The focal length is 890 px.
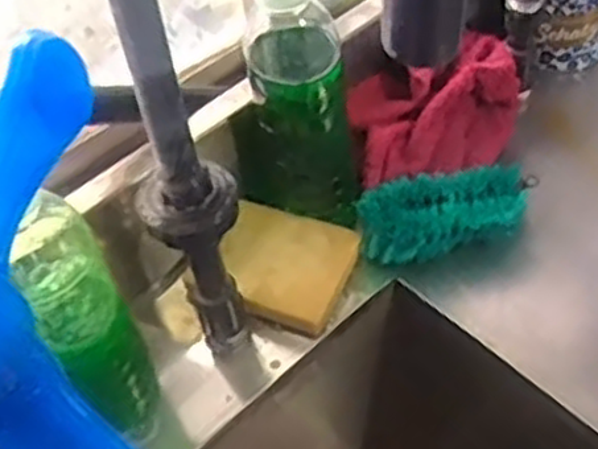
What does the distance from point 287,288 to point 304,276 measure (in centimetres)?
1.5

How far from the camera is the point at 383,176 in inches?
25.22

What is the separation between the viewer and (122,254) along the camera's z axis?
63.7cm

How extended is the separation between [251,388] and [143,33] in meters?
0.321

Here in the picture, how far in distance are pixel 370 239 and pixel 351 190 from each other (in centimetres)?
3.9

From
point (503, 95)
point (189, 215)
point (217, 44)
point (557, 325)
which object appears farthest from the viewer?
point (217, 44)

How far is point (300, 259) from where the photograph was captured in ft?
2.011

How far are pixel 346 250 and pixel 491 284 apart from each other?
11.3 cm

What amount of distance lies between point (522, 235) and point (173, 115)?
29.1cm

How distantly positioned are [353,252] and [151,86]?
0.234 meters

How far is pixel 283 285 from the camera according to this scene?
0.600 metres

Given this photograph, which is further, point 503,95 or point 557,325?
point 503,95

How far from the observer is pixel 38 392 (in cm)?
18.5

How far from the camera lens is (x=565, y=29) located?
699 millimetres

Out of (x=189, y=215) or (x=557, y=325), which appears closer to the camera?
(x=189, y=215)

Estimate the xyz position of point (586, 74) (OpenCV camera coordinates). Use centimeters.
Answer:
(25.7, -13.4, 76.7)

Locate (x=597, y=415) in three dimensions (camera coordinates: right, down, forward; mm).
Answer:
(188, 121, 542)

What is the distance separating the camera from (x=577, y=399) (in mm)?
552

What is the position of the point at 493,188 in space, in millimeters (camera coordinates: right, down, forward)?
(139, -26, 625)

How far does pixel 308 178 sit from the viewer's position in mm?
615

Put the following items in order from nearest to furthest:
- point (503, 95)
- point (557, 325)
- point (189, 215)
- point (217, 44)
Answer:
point (189, 215) → point (557, 325) → point (503, 95) → point (217, 44)

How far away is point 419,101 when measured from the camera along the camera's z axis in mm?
661

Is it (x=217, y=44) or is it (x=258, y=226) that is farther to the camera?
(x=217, y=44)
